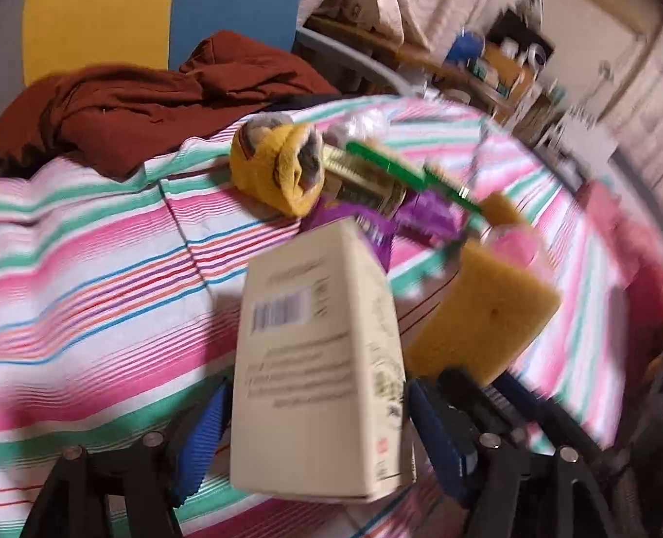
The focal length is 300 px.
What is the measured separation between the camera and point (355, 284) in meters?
0.099

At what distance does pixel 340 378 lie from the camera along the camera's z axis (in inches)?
3.31

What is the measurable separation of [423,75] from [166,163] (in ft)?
3.440

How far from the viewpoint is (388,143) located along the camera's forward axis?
0.316 metres

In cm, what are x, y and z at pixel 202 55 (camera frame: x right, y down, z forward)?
(-22.2, -39.3, 39.8)

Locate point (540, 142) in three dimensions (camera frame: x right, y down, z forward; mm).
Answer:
(1839, -1166, 1989)

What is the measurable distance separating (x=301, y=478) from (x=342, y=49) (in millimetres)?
859

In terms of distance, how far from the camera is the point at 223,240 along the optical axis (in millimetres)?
175

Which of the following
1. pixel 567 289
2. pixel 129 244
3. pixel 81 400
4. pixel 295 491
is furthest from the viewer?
pixel 567 289

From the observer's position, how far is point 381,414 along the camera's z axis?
0.265 feet

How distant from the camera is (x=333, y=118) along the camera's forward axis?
303mm

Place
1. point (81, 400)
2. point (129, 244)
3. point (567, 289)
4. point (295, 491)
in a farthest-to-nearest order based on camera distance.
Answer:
1. point (567, 289)
2. point (129, 244)
3. point (81, 400)
4. point (295, 491)

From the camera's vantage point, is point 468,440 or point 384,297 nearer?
point 468,440

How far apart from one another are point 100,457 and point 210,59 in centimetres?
56.4

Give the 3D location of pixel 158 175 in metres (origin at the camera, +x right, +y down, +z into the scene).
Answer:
(-0.120, -0.069, 0.178)

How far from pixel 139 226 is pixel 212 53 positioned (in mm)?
433

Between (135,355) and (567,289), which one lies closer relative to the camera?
(135,355)

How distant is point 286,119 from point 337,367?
0.525ft

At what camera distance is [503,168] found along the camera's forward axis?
424 mm

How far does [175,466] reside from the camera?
5.8 cm

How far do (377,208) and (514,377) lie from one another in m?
0.150

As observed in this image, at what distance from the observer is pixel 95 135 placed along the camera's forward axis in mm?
157

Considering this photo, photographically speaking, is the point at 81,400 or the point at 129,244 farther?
the point at 129,244
